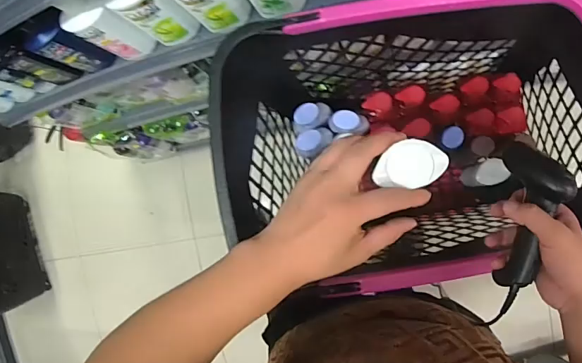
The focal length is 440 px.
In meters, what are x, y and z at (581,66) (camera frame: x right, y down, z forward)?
(0.421, -0.173, 0.519)

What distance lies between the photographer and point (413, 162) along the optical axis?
378 mm

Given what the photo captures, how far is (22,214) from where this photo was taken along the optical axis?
1.707 m

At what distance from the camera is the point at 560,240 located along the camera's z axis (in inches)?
13.69

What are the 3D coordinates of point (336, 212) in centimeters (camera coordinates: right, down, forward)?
(3.9, 2.6, 37.0)

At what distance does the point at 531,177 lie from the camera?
1.308 feet

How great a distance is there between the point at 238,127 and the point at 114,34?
10.28 inches

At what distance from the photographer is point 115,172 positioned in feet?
5.774

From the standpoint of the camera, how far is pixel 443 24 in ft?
1.977

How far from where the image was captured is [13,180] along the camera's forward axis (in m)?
1.783

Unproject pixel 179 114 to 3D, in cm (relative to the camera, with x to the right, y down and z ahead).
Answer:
(-30.5, -17.4, 113.1)

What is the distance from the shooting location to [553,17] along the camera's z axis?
543 mm

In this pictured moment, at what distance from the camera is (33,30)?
1.829 ft
